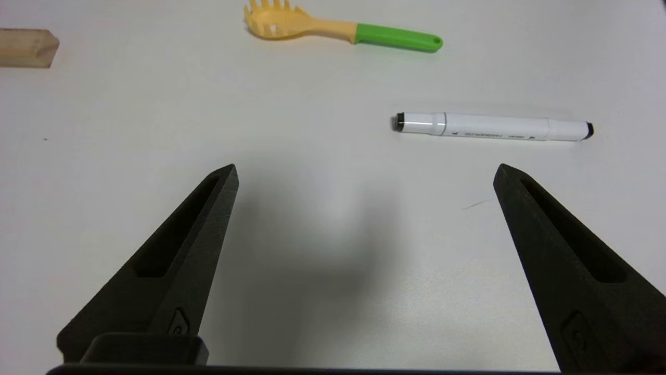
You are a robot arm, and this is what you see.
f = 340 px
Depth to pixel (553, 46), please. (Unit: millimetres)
Roughly 310 millimeters.
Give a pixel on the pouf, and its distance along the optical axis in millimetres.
I'd need a view that shows the pouf, and this one doesn't.
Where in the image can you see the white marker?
(494, 126)
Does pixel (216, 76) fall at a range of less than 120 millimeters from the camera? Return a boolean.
False
